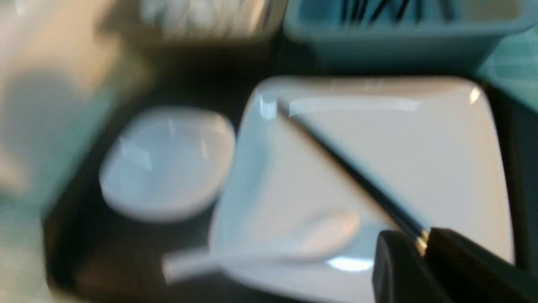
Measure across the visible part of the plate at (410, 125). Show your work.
Real span: about 21.8 cm
Opposite edges: (223, 189), (506, 189)
Apparent span = 506 - 223 = 283 px
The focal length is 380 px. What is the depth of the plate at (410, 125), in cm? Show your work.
Depth = focal length * real span / apparent span = 380 * 21.8 / 283 = 29.3 cm
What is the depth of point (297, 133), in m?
0.310
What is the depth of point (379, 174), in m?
0.305
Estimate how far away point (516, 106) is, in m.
0.305
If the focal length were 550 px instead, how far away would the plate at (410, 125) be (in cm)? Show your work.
Depth = focal length * real span / apparent span = 550 * 21.8 / 283 = 42.4 cm
